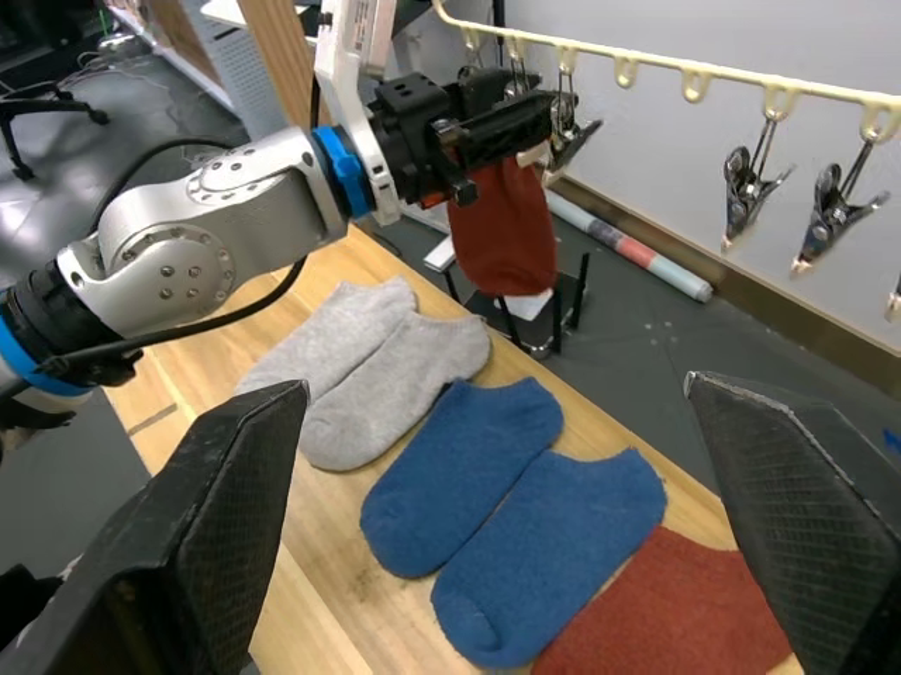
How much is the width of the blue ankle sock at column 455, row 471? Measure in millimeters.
Roughly 75 millimeters
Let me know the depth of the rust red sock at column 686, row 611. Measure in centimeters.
Roughly 31.5 centimeters
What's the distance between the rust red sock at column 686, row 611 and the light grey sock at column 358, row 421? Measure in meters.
Roughly 0.249 meters
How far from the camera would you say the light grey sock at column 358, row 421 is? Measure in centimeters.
Roughly 41.9 centimeters
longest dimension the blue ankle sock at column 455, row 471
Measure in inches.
Roughly 6.5 inches
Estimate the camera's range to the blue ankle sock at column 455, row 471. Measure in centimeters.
Roughly 38.1 centimeters
